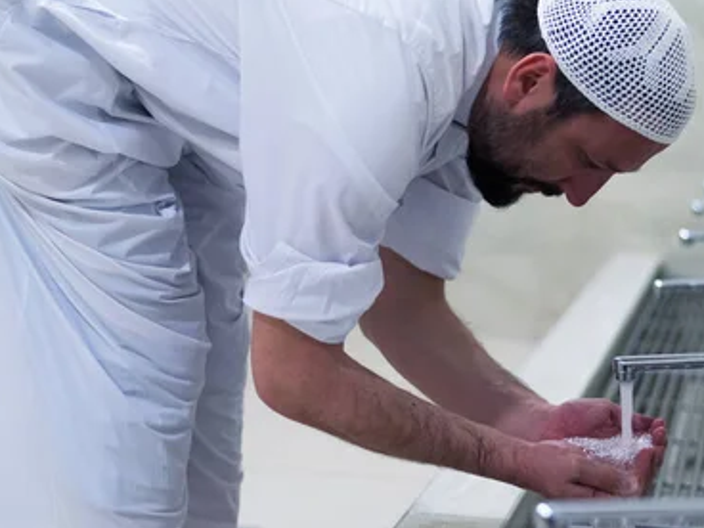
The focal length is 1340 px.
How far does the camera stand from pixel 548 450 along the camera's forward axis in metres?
1.37

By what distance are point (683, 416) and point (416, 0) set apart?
1118mm

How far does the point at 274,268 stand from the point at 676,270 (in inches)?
104

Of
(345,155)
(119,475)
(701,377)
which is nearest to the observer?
(345,155)

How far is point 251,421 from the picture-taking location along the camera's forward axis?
3.29m

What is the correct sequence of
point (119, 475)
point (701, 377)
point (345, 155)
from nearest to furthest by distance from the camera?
point (345, 155) < point (119, 475) < point (701, 377)

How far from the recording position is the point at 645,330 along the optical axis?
278 cm

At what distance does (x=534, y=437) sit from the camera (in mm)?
1637

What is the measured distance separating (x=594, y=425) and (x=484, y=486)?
0.24 meters

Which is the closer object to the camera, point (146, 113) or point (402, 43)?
point (402, 43)

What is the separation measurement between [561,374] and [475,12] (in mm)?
1077

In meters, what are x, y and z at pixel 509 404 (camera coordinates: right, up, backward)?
(0.20, -0.18, -1.71)

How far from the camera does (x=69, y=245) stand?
155 cm

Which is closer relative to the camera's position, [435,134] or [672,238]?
[435,134]

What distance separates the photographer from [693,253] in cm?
375

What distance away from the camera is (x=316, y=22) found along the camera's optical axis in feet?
4.31

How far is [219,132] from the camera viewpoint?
1.49 meters

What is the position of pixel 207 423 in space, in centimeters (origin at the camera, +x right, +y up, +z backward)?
(-20, -22, -184)

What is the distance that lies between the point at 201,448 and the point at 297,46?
2.35 feet

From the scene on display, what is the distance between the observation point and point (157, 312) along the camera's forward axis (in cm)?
159

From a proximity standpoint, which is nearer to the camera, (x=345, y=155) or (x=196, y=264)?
(x=345, y=155)

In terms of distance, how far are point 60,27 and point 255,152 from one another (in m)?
0.34

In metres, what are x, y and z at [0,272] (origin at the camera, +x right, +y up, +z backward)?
(-0.41, -0.01, -1.61)
